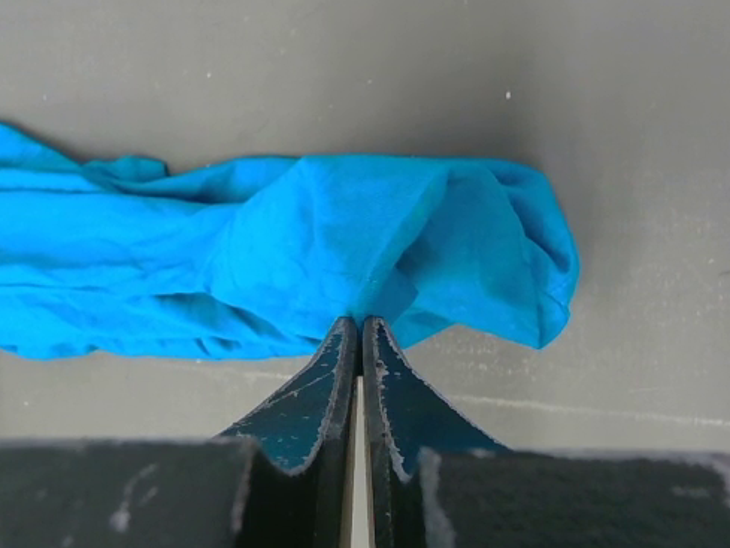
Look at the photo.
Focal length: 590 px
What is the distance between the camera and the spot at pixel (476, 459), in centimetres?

3.4

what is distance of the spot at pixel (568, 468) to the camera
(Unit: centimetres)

3.3

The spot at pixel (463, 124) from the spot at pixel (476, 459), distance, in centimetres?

25.0

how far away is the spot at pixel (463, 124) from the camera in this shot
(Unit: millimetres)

268

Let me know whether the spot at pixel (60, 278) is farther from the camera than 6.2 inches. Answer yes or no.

Yes.

